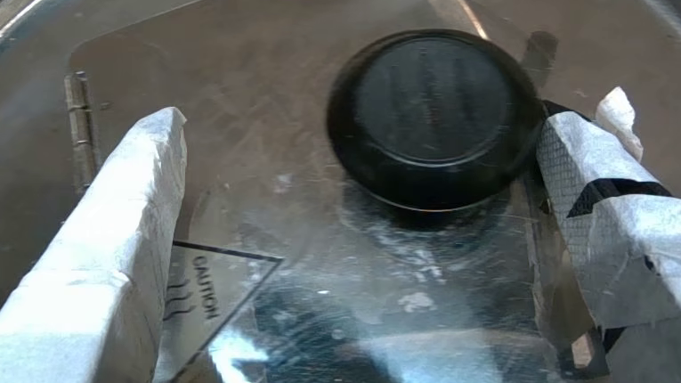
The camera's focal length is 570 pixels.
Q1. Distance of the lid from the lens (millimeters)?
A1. 146 mm

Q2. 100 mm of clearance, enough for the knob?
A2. yep

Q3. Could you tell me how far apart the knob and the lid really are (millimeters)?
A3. 52 mm

